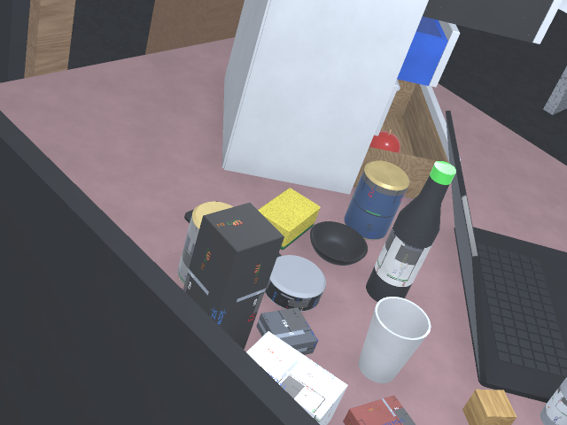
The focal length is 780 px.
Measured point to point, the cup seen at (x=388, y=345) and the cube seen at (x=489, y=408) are one hundred fifty millimetres apart.
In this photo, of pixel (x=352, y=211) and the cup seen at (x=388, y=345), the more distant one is pixel (x=352, y=211).
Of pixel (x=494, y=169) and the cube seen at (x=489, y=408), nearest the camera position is the cube seen at (x=489, y=408).
